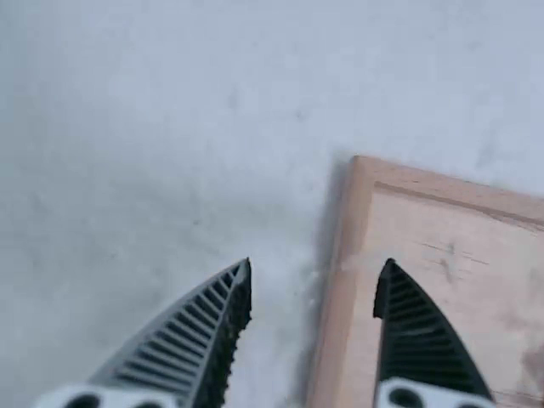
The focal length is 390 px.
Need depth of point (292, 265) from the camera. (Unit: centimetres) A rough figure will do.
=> Estimated at 15 centimeters.
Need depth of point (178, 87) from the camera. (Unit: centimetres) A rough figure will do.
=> Estimated at 15 centimeters.
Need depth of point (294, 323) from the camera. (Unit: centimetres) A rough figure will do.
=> Estimated at 15 centimeters.
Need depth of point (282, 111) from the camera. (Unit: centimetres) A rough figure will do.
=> Estimated at 16 centimeters.
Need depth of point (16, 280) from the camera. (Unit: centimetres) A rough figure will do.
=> Estimated at 14 centimeters.
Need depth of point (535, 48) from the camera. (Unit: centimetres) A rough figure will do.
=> Estimated at 17 centimeters.
